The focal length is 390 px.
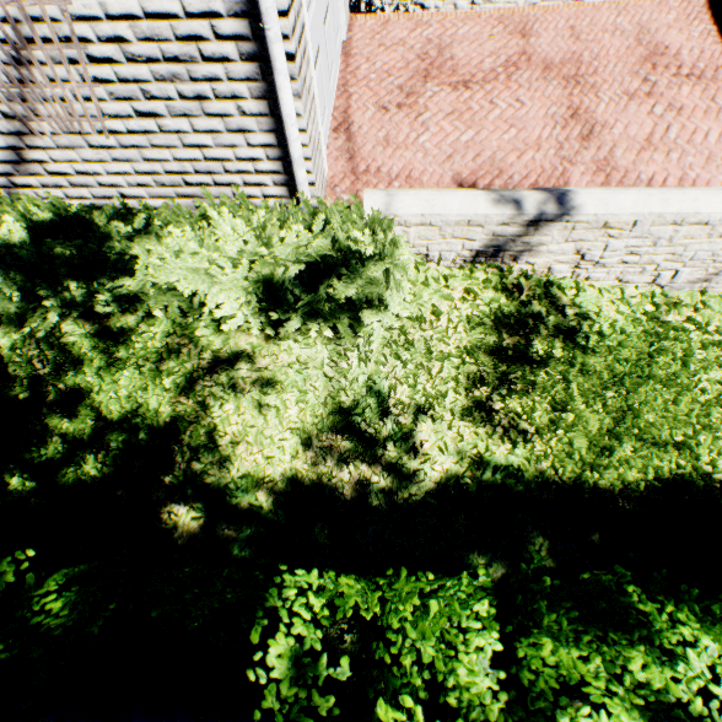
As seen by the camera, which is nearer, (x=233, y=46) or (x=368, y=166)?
(x=233, y=46)

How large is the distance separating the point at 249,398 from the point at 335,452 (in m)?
0.91

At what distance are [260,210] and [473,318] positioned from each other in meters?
2.19

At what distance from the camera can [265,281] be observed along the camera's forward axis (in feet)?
10.6

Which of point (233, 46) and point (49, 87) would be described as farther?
point (49, 87)

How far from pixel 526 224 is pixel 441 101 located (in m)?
2.94

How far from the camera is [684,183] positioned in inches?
180

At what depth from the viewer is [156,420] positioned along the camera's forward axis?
11.2 ft

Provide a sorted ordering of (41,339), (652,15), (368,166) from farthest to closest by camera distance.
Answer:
(652,15)
(368,166)
(41,339)

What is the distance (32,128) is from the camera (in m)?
3.06

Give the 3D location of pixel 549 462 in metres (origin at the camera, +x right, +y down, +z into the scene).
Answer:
(1.70, 0.91, 3.49)

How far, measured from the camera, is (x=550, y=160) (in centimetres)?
470

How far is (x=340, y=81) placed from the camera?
561 cm

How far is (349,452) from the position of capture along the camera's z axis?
3543 millimetres

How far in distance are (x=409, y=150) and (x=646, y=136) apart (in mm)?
3004

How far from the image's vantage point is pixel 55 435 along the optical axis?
11.6 ft

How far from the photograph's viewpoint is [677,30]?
18.4 feet

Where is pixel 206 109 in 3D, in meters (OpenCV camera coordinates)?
(-1.13, -1.85, 2.90)

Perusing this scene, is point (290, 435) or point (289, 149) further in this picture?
point (290, 435)

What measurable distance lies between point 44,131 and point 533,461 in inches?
189

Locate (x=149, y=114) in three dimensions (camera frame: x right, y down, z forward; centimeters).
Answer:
(-158, -184, 296)

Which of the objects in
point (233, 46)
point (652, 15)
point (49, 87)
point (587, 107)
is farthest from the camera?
point (652, 15)

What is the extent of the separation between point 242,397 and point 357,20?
259 inches
